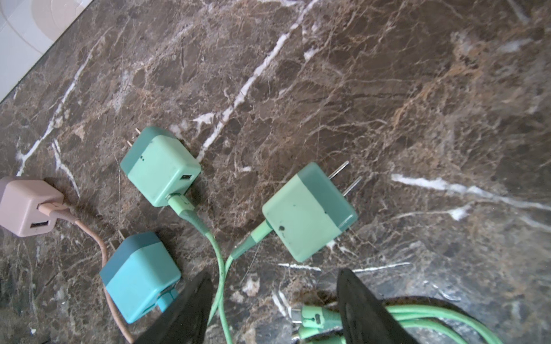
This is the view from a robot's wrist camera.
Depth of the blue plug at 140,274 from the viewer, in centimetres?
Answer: Around 13.8 cm.
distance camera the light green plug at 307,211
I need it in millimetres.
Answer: I'd say 114 mm.
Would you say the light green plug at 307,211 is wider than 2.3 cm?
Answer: Yes
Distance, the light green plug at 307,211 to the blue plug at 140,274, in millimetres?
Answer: Roughly 127 mm in a straight line.
